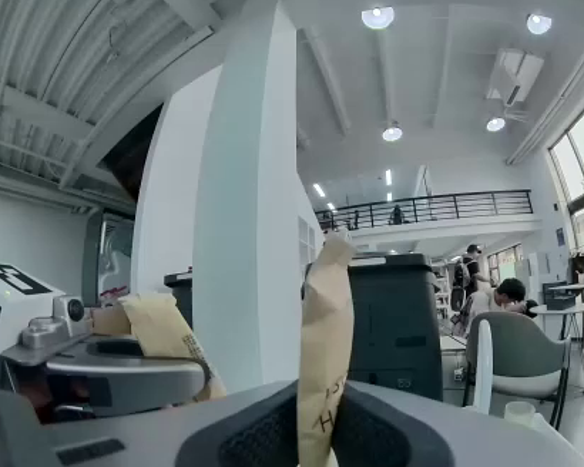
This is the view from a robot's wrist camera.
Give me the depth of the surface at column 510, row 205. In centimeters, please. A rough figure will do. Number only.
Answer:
419
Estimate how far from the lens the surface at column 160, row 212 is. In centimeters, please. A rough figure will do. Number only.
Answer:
120
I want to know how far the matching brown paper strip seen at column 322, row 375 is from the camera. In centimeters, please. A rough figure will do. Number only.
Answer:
7
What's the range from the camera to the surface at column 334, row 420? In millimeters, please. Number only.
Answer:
75
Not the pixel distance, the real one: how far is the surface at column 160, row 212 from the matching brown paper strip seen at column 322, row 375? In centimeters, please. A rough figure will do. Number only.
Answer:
139
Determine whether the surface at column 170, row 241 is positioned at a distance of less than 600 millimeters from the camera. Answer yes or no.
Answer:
no
